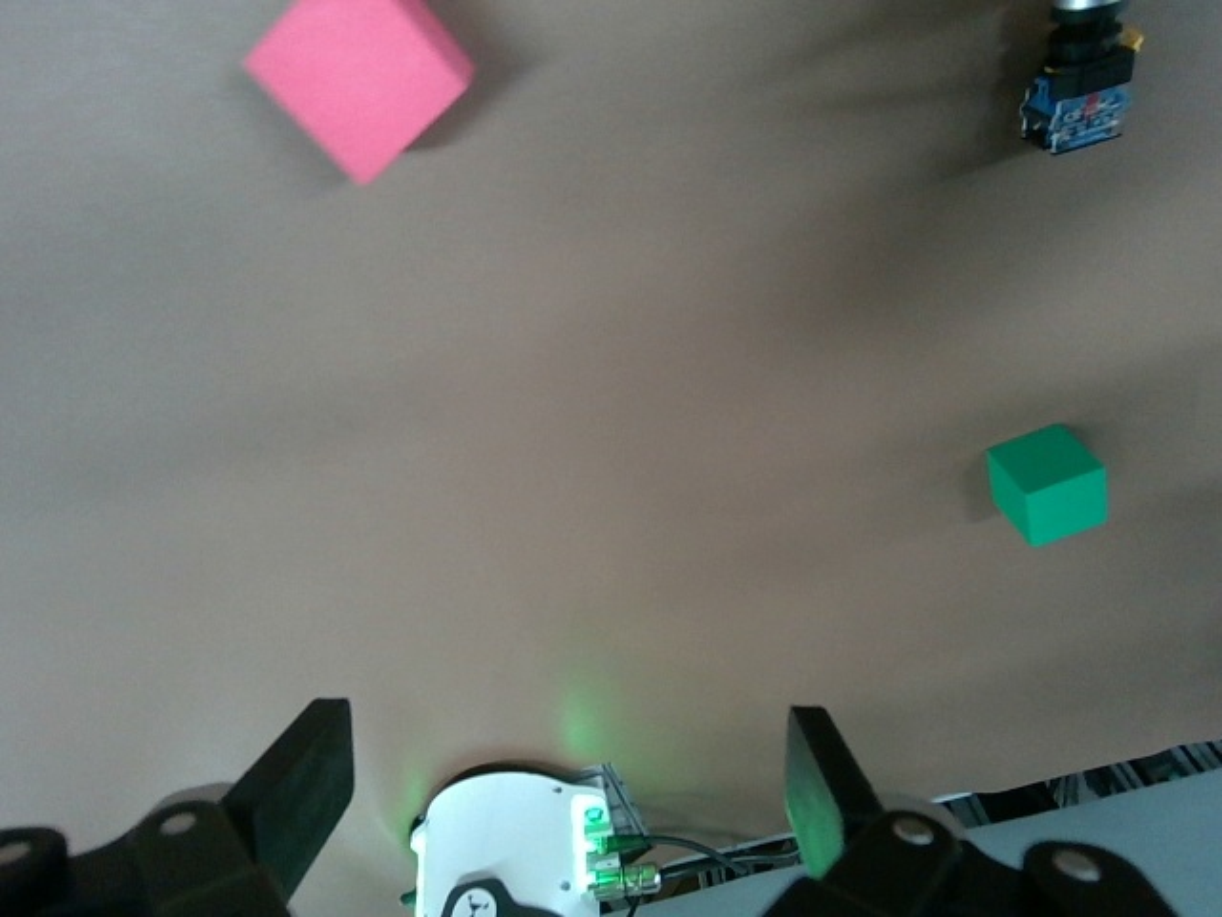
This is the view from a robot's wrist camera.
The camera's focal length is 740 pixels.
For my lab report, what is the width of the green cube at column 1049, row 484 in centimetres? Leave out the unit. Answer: 6.7
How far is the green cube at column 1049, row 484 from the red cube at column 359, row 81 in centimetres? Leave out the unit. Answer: 43.4
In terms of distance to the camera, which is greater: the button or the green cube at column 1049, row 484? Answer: green cube
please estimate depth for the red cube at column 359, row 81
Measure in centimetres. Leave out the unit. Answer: 28.3
